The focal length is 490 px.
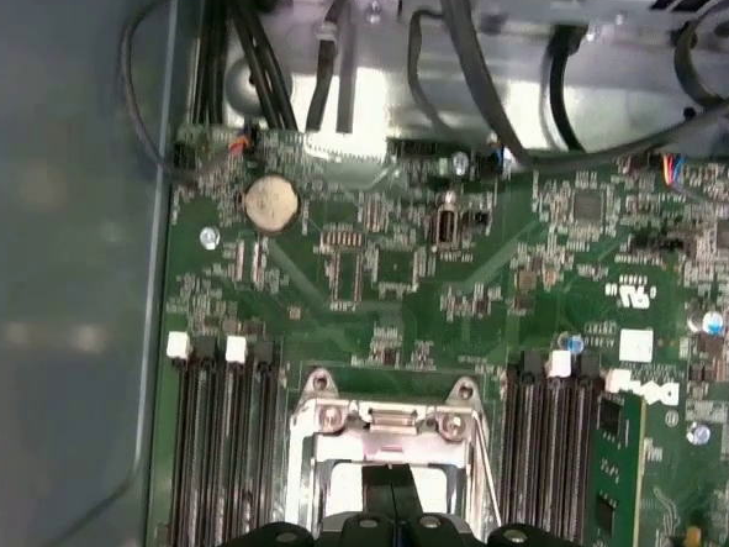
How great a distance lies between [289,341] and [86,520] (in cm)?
8.5

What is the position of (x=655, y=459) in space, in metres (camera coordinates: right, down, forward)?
(0.114, 0.073, 0.188)

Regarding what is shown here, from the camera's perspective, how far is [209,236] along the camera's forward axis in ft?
0.613

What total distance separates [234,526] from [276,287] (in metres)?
0.092

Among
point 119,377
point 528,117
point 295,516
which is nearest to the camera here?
point 119,377

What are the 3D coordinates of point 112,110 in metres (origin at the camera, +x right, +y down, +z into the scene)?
(-0.076, -0.049, 0.147)

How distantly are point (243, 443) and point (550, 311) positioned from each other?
128 mm

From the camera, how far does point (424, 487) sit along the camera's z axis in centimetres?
17.6

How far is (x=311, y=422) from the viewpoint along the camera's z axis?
7.21 inches

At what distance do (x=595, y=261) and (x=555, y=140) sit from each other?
0.054m

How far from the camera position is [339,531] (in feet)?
0.339

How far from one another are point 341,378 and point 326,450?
27mm

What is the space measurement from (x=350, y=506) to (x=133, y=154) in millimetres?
144

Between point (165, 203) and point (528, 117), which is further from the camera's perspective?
point (528, 117)

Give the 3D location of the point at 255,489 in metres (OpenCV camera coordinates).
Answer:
(-0.041, 0.082, 0.182)

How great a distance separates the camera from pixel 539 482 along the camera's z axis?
18.3 centimetres

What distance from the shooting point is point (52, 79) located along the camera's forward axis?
0.117 m

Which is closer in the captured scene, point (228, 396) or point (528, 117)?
point (228, 396)

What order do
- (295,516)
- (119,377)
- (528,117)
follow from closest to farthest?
(119,377)
(295,516)
(528,117)

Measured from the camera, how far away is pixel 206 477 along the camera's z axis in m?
0.181

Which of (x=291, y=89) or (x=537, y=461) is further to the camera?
(x=291, y=89)

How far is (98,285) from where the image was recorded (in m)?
0.145

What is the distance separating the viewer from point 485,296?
0.623 feet
